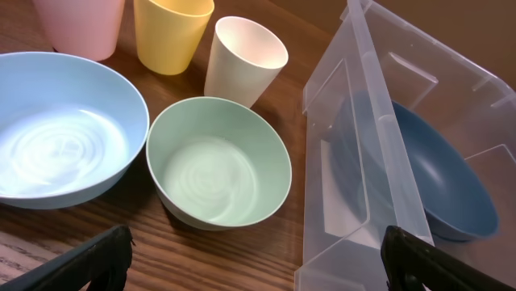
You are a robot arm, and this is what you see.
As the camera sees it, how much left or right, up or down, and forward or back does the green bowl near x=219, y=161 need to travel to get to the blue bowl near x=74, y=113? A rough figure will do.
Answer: 12 cm to the left / 4 cm up / 3 cm back.
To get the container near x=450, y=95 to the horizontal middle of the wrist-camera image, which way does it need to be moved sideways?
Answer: Left.
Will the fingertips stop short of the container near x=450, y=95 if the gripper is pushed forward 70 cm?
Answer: No.
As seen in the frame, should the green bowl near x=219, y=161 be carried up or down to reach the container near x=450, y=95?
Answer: Up.
